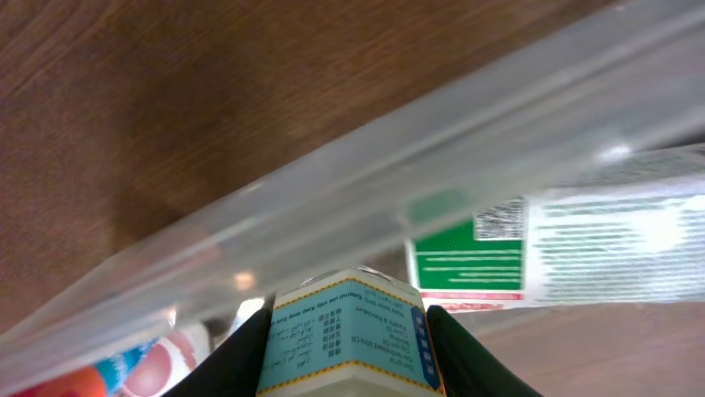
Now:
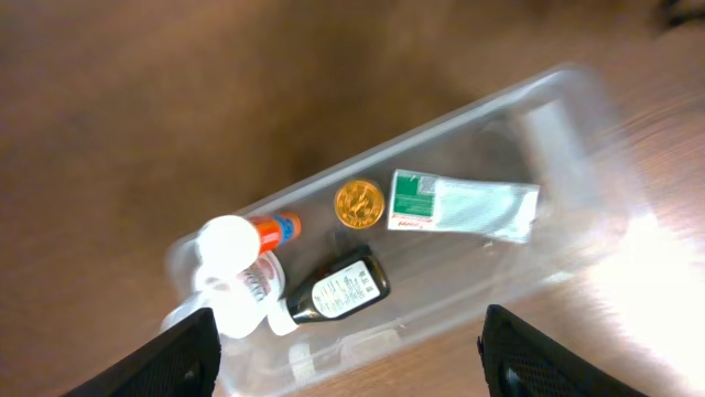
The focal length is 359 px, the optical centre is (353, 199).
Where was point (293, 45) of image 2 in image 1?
out of view
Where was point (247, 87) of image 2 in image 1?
out of view
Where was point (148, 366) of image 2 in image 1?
on the gripper
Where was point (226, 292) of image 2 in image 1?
out of view
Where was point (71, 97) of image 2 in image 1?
out of view
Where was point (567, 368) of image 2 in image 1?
on the gripper
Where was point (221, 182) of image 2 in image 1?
[51, 169]
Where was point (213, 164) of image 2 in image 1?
[20, 132]
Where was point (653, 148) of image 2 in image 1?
out of view
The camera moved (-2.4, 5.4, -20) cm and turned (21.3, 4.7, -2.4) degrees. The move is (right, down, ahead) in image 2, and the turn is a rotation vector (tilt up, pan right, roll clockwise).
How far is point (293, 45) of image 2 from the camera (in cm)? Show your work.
In image 1: out of view, so can't triangulate
Estimated depth: about 33.5 cm
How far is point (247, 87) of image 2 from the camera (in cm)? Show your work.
In image 1: out of view, so can't triangulate
Estimated depth: about 33.9 cm
